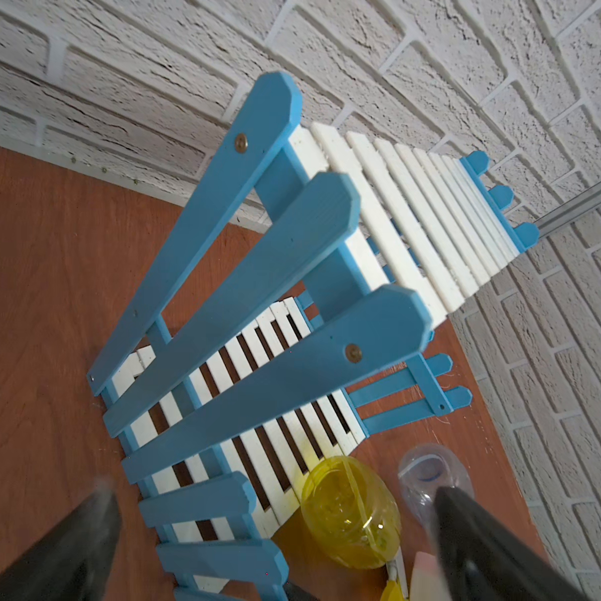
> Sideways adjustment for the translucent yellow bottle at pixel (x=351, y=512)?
Centering the tool tip on the translucent yellow bottle at pixel (x=351, y=512) calls for a sideways translation of 7.2 cm to the right.
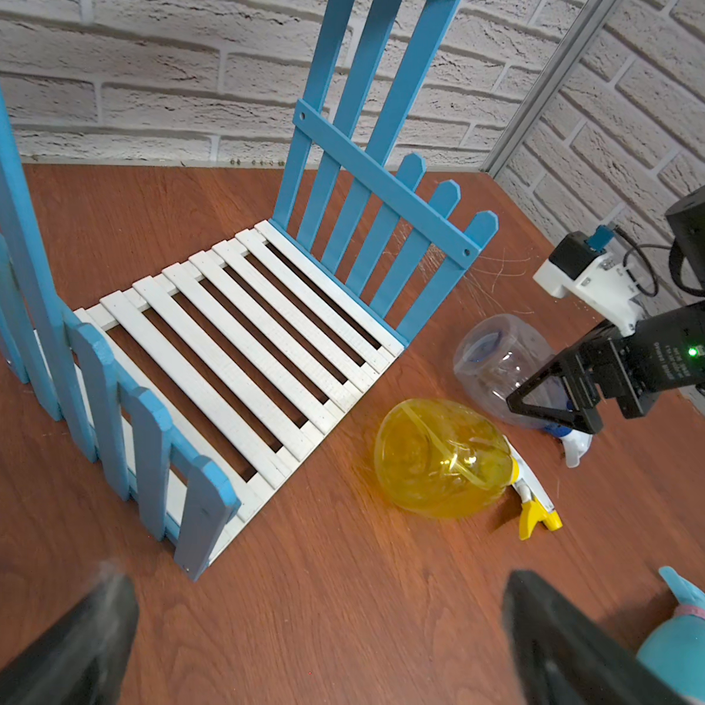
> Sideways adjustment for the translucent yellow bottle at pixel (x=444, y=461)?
Centering the tool tip on the translucent yellow bottle at pixel (x=444, y=461) calls for a sideways translation of 8.9 cm to the right.
